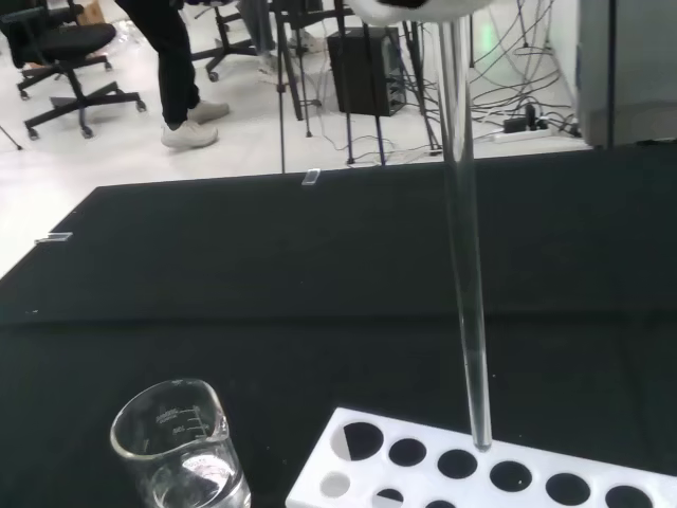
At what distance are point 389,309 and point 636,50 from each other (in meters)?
1.742

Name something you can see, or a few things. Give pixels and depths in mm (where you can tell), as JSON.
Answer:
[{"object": "rod", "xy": [468, 254]}, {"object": "rack", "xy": [423, 466], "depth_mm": 357}]

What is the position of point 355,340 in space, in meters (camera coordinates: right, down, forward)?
(0.013, 0.079, 0.594)

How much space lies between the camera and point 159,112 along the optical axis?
3699mm

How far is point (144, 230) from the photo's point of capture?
0.855 metres

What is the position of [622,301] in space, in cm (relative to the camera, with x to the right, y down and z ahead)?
(25.0, 4.1, 58.1)

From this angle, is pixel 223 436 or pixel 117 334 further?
pixel 117 334

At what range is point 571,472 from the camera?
34.1 cm

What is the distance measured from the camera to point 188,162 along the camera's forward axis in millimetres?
3002

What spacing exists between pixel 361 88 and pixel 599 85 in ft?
3.566

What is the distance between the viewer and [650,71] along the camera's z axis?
2.013m

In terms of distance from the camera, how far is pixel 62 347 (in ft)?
2.169

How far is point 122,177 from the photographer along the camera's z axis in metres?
2.994

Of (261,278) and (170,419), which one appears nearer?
(170,419)

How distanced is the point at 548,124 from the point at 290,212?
207.1 cm

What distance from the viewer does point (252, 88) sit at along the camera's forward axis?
378.5cm

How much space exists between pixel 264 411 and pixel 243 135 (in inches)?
108.24

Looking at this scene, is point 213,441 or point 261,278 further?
point 261,278
